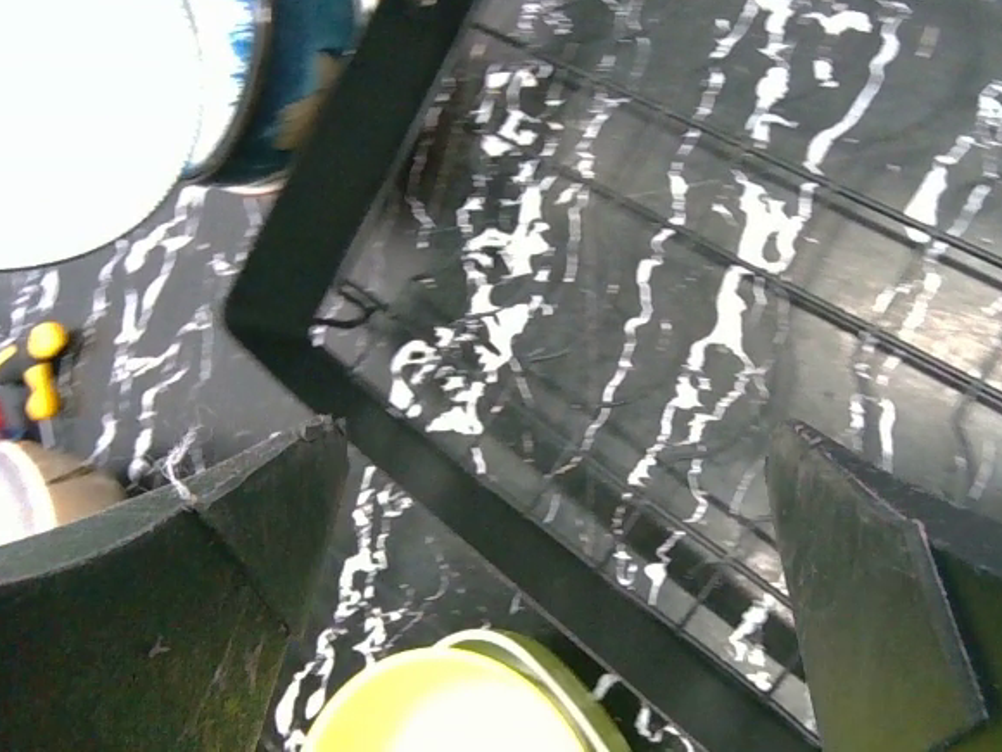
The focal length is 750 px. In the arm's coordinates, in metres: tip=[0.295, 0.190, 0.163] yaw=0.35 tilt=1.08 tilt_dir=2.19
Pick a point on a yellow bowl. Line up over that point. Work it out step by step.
Yellow bowl: at (446, 709)
Where the gripper would land: (742, 443)
Error right in the image ≈ -0.109 m
Error up in the image ≈ -0.100 m
Image right, in the arm's axes = (cos(yaw), sin(yaw)) = (cos(0.35), sin(0.35)) = (0.939, 0.343)
Image up, in the arm's axes = (-sin(yaw), cos(yaw)) = (-0.343, 0.939)
Move = error right × image right + error up × image up = -0.109 × (0.939, 0.343) + (-0.100) × (-0.343, 0.939) = (-0.068, -0.131) m
Goal = tip + move = (0.295, 0.190) + (-0.068, -0.131) = (0.227, 0.059) m
Distance to move = √((-0.068)² + (-0.131)²) = 0.148 m
Already lined up (within 0.02 m)? 0.148 ≥ 0.02, so no
